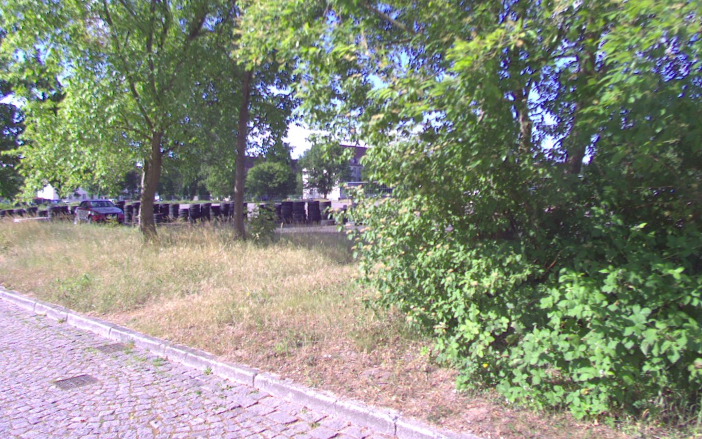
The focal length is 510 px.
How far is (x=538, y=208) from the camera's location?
4.41 meters

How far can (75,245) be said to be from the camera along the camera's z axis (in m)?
11.8

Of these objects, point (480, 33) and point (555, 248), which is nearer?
point (480, 33)

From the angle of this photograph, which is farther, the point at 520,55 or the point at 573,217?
the point at 573,217

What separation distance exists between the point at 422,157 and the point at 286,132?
7560 mm

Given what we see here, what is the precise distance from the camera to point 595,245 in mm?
4043

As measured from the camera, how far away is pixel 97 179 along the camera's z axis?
1389 cm

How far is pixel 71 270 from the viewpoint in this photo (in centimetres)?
893

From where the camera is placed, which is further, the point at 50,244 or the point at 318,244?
the point at 50,244

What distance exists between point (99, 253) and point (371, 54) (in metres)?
8.74

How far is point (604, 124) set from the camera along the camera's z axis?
8.89 feet

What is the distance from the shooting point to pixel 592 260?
389 cm

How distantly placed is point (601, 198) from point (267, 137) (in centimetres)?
908

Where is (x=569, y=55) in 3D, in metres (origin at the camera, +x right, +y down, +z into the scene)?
(1.14, -0.83, 2.70)

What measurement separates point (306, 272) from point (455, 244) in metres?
3.90

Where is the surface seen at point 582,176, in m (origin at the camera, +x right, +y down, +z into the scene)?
(1.75, -0.32, 3.97)

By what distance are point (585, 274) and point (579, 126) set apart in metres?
1.93

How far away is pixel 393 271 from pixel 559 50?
16.4 feet

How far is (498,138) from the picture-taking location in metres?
3.56

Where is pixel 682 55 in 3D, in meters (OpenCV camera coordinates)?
(1.67, -0.81, 2.65)

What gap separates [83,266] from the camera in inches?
362

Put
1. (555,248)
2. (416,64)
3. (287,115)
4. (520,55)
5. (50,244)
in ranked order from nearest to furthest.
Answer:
(520,55)
(416,64)
(555,248)
(287,115)
(50,244)

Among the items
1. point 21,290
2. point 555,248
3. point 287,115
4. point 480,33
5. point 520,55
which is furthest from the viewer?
point 287,115
